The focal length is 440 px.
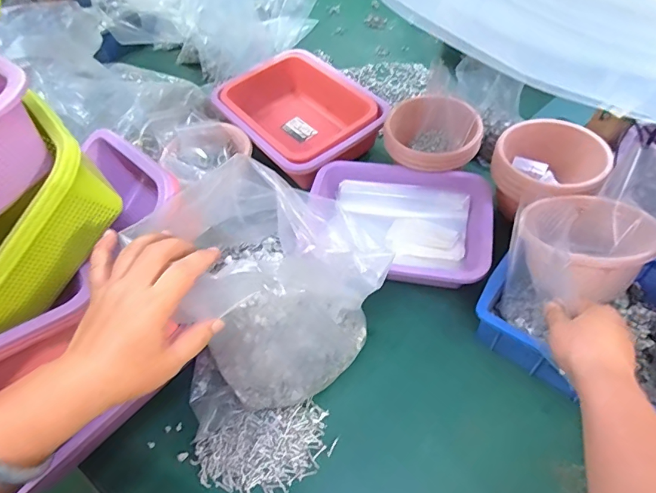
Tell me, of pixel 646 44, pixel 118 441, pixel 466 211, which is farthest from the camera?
pixel 466 211

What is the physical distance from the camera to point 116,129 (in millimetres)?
697

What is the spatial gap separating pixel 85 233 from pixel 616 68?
40.6 centimetres

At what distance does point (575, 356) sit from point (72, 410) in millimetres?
381

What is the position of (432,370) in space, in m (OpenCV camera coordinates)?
(0.139, 0.164, 0.581)

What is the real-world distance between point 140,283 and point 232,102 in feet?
1.93

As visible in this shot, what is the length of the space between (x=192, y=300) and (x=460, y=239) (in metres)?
0.45

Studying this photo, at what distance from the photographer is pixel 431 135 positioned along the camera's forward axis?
73.0 cm

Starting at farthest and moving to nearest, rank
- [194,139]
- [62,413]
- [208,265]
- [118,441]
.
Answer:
1. [194,139]
2. [118,441]
3. [208,265]
4. [62,413]

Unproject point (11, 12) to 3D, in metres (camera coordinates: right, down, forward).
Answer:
(-0.461, -0.340, 0.636)

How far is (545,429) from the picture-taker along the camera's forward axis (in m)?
0.51

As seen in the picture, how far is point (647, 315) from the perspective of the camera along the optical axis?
53.1cm

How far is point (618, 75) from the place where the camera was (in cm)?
21.6

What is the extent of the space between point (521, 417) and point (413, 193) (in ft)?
1.14

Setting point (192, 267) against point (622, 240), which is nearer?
point (192, 267)

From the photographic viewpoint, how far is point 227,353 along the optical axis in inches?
21.05

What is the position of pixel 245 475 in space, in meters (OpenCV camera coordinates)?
(-0.096, 0.266, 0.507)

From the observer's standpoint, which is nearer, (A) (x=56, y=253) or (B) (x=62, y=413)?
(B) (x=62, y=413)

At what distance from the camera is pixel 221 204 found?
1.607 feet

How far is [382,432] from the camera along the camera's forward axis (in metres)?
0.54

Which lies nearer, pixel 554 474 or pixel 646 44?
pixel 646 44

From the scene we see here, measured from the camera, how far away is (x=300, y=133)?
32.73 inches

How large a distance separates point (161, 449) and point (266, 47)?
77.7 centimetres
